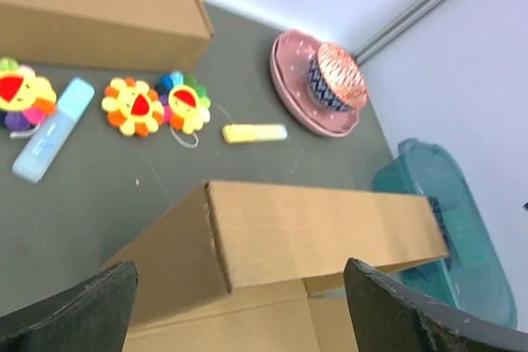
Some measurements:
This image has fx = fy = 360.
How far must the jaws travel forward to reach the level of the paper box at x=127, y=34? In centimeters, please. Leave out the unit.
30.2

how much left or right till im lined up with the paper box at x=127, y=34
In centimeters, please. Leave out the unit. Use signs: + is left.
+11.6

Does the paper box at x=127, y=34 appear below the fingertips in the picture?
no

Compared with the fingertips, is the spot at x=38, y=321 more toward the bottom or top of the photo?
bottom

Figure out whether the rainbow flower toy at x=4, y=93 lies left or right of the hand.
left

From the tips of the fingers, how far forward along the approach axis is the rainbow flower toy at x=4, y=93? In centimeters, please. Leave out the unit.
19.9

